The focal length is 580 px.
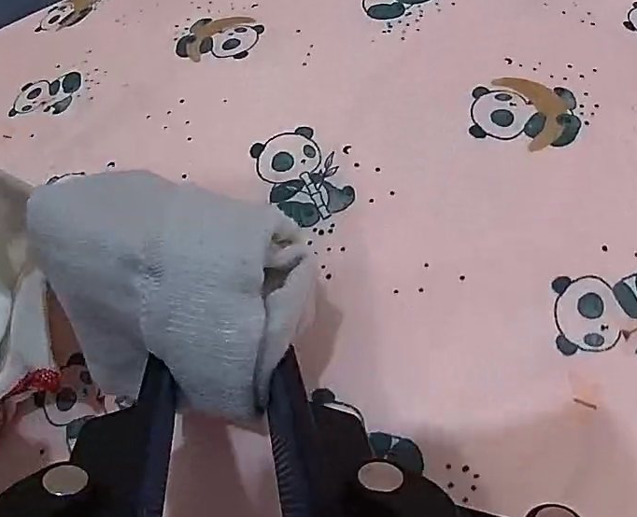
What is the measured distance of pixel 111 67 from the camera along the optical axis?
209 millimetres

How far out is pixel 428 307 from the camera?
0.454 feet

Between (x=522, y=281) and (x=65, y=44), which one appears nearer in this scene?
(x=522, y=281)

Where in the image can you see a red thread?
(24, 384)

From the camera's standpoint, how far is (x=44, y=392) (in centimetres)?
14.4

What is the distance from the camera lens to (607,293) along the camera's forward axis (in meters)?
0.130

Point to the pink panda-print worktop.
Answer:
(547, 258)

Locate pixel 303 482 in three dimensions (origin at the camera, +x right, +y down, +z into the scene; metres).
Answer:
(-0.001, 0.033, 0.082)

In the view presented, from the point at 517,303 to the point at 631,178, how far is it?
52mm

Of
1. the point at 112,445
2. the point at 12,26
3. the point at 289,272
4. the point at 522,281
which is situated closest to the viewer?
the point at 112,445

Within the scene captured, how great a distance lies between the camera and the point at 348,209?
156 mm

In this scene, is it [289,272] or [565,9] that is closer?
[289,272]

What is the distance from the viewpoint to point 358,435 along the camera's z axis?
0.310ft

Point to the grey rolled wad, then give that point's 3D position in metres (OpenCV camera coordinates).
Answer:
(174, 286), at (-0.024, 0.005, 0.097)

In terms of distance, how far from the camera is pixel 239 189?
0.166 meters

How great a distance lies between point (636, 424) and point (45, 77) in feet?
0.795

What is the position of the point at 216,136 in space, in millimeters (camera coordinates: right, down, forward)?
(-32, -39, 179)

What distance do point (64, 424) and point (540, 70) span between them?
0.174m

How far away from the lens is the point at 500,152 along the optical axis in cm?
15.6

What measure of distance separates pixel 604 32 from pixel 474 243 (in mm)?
98
